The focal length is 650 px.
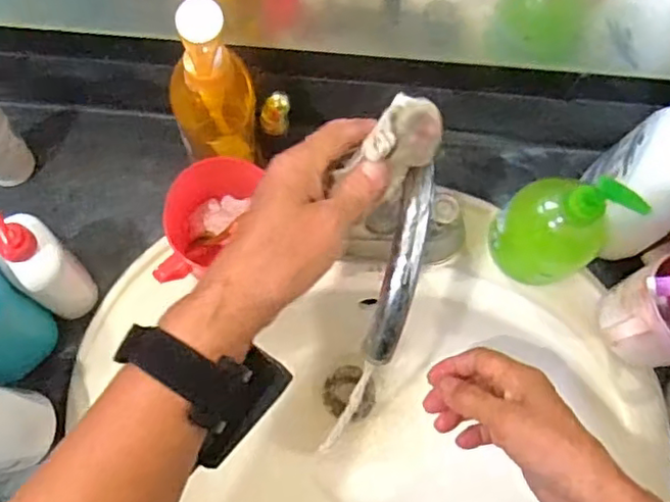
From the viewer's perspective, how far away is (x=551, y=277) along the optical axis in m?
0.594

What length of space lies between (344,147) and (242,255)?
96 mm

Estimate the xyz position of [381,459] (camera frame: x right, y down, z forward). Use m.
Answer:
(0.046, 0.223, 0.716)

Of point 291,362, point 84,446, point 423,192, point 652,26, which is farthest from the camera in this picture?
point 291,362

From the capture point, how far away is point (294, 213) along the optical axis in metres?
0.338

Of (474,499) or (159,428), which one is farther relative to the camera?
(474,499)

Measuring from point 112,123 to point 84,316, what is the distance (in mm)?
213

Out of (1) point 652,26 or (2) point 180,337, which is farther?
(1) point 652,26

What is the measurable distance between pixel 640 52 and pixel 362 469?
1.624 ft

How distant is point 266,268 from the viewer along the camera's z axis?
332 millimetres

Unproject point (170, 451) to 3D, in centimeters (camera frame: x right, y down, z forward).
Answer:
(-8.0, 9.5, 30.9)

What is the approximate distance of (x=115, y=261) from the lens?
71.2 cm

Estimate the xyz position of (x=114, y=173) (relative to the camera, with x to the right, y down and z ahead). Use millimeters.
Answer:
(-245, -85, 695)

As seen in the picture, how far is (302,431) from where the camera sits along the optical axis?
721mm

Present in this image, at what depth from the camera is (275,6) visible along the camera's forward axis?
2.099 feet

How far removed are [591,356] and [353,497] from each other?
0.935 ft

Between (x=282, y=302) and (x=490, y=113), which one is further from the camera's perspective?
(x=490, y=113)

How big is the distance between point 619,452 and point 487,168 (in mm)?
297

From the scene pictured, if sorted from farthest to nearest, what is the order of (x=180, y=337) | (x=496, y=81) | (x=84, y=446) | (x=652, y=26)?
1. (x=496, y=81)
2. (x=652, y=26)
3. (x=180, y=337)
4. (x=84, y=446)

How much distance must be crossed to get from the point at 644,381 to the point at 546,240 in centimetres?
17.1

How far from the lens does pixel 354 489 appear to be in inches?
28.01

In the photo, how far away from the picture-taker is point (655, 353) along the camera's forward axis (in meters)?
0.580

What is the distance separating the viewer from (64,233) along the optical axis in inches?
26.62
